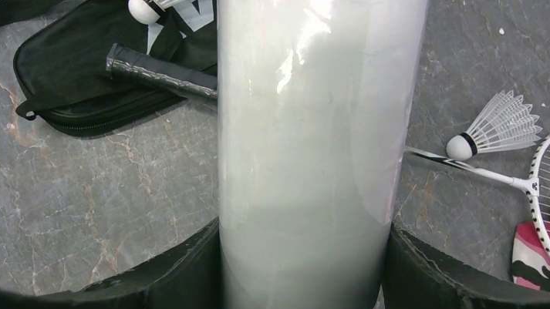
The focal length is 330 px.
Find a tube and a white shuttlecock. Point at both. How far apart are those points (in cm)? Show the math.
Tube: at (319, 56), depth ≈ 8.2 cm
White shuttlecock: at (503, 130), depth ≈ 32.1 cm
Gap across the image ≈ 18.8 cm
Depth gap = 32.1 - 8.2 = 23.9 cm
Distance = √(gap across the image² + depth gap²) = √(18.8² + 23.9²) = 30.4 cm
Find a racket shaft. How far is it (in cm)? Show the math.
Position in the image: (130, 65)
Opposite edges: (158, 88), (166, 62)
Size in the image = √((166 - 158)² + (88 - 62)²) = 27 px
Actual size ≈ 2.3 cm
Distance from the camera = focal length · actual size / size in the image = 330 · 2.3 / 27 = 28.1 cm
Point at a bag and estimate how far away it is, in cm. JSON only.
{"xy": [87, 103], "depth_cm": 27.7}
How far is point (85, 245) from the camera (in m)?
0.283
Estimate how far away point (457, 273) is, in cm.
8.3
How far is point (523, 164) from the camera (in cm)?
36.8
